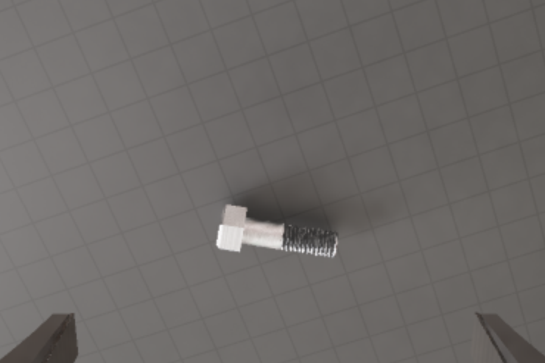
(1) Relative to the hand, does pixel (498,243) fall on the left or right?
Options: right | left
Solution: right
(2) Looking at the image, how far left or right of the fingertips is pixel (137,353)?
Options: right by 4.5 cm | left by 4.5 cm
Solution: left by 4.5 cm
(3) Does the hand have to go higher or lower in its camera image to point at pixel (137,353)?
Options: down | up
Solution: down
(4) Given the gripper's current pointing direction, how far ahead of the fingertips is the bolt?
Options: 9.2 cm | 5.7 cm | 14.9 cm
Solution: 5.7 cm
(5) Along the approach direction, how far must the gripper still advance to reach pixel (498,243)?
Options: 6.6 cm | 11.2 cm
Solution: 6.6 cm
